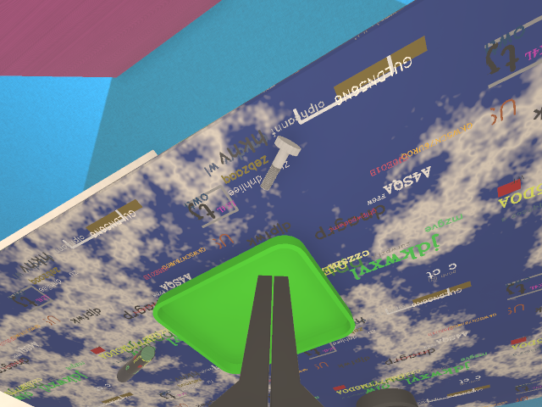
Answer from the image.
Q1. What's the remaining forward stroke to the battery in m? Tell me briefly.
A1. Approx. 0.082 meters.

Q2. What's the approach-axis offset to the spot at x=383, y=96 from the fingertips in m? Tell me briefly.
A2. It's 0.113 meters.

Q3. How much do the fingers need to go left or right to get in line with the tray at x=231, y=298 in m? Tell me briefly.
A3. About 0.047 meters left, I think.

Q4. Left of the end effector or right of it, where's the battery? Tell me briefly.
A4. It's left for the battery.

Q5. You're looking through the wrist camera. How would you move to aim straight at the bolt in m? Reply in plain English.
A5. 0.003 meters right and 0.024 meters up in the end effector's frame.

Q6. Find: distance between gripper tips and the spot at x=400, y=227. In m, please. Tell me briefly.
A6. Distance is 0.167 meters.

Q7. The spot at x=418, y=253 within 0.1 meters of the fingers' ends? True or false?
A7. false

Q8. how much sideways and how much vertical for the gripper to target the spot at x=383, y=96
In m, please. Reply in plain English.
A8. 0.074 meters right and 0.065 meters up in the end effector's frame.

